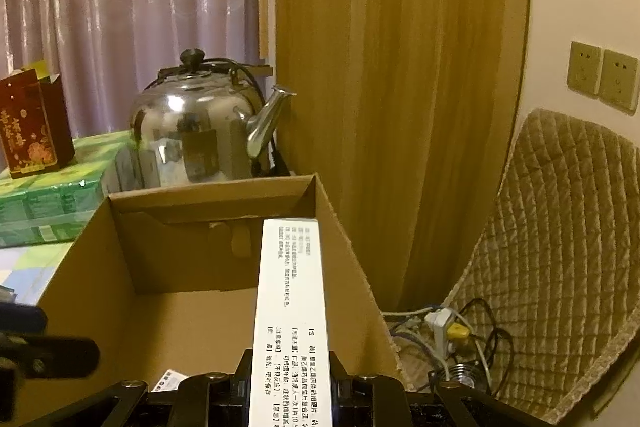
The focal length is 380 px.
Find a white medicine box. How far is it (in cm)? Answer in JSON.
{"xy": [290, 323], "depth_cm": 11.6}
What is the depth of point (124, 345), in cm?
35.4
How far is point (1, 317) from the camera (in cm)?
14.8
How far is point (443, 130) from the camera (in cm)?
67.5
